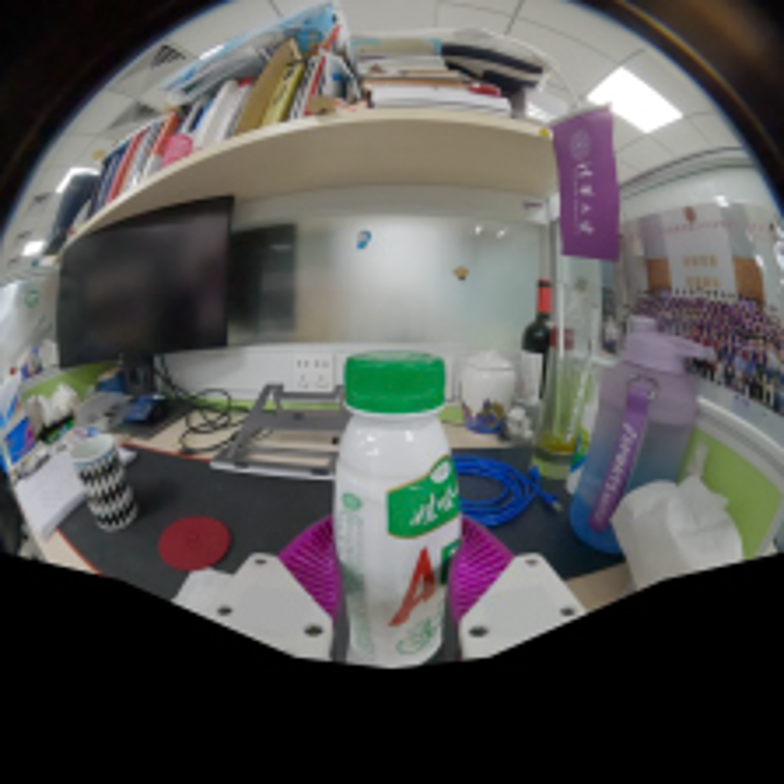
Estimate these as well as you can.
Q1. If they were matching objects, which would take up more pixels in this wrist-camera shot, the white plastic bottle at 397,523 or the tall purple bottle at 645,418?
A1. The white plastic bottle

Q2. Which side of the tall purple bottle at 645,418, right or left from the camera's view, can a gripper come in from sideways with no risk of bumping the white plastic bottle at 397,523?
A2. Right

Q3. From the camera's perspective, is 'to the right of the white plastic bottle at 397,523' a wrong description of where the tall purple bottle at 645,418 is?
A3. No

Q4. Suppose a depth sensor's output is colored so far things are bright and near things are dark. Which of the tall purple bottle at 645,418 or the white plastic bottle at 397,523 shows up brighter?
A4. The tall purple bottle

